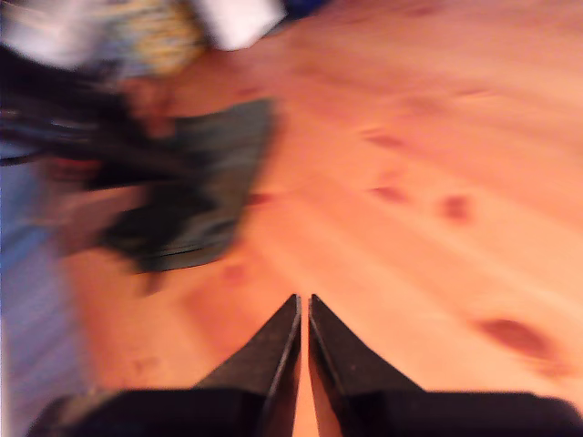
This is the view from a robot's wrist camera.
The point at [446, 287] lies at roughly 11.0 in from the camera.
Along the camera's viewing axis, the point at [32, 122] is 11.1 in out.
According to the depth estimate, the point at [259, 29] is 27.4 in from the camera.
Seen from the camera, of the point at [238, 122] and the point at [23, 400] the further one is the point at [238, 122].
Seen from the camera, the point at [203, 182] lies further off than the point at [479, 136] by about 4.6 in.
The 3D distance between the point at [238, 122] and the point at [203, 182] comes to 4.2 in.
